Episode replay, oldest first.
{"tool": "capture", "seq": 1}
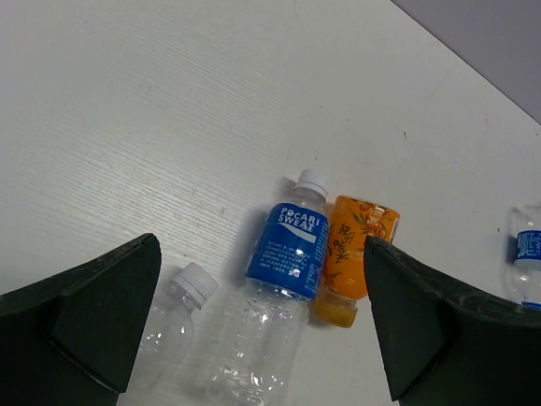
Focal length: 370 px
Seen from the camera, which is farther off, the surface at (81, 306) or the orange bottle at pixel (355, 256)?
The orange bottle at pixel (355, 256)
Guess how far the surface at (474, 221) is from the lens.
Around 19.4 inches
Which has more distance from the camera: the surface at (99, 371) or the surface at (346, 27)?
The surface at (346, 27)
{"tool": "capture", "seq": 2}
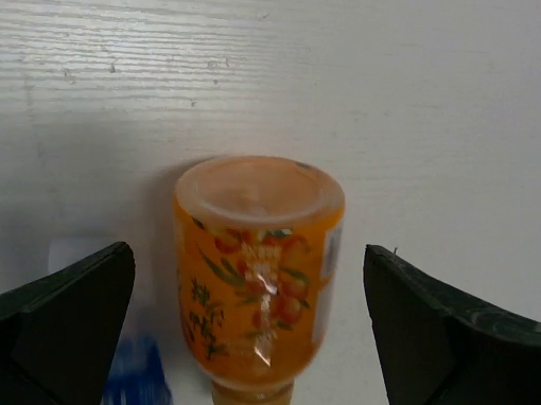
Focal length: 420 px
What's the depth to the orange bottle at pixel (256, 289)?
Around 5.5 inches
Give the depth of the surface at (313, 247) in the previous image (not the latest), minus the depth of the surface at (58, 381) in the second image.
8.2 inches
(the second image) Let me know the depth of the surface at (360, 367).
Around 10.2 inches
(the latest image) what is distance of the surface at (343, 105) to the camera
Around 8.5 inches
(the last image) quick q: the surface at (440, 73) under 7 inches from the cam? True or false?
False
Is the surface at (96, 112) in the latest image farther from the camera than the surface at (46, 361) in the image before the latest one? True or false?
True
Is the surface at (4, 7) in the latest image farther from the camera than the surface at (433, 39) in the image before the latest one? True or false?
False
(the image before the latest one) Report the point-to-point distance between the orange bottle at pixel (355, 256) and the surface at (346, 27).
Around 11.1 inches
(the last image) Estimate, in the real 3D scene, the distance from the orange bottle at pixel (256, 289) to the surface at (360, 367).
Around 6.1 inches
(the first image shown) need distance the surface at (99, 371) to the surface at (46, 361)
Around 1.0 inches
